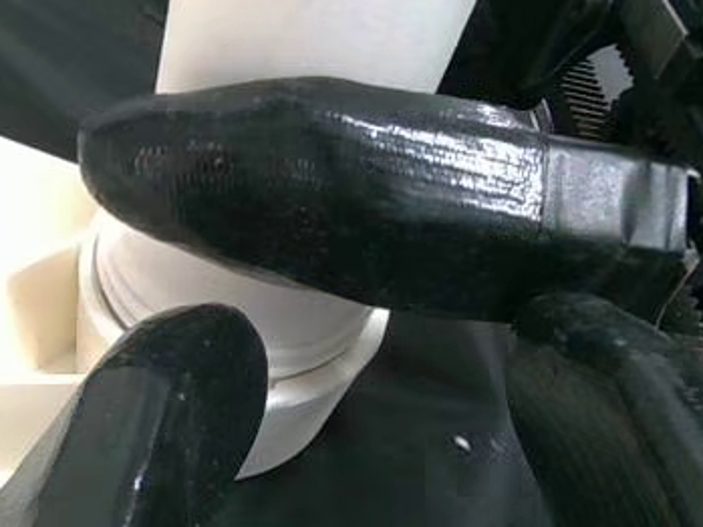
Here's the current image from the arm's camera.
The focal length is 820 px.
Operator: The socket located at column 301, row 401 — depth?
Robot: ~5in
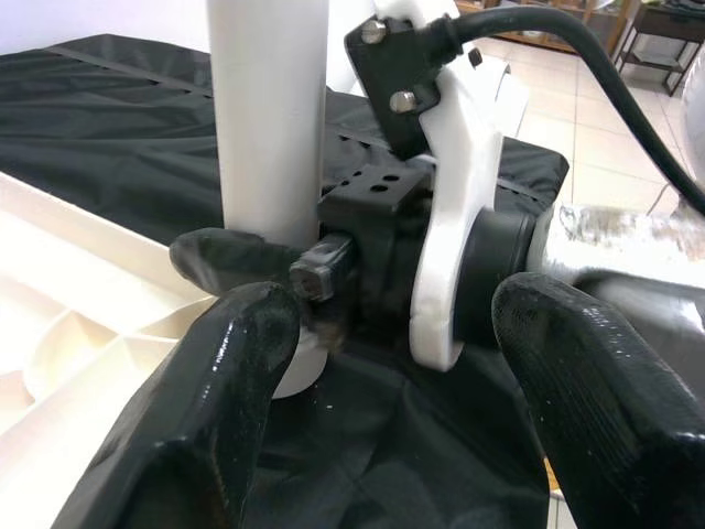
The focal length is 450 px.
Operator: The spot at column 129, row 122 — depth?
Robot: ~15in
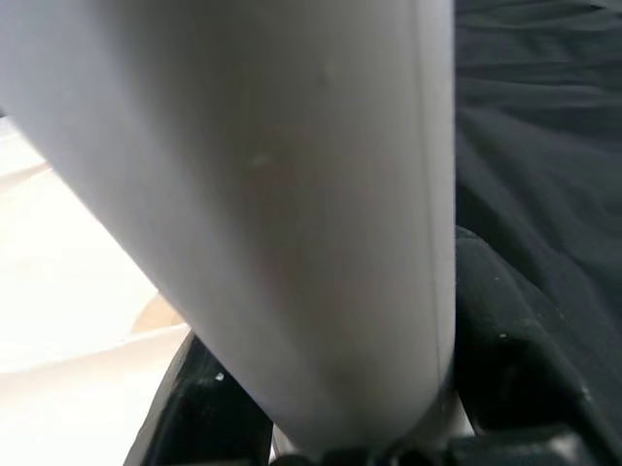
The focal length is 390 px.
Operator: The round white plastic table leg located at column 283, row 194 — depth?
Robot: ~2in
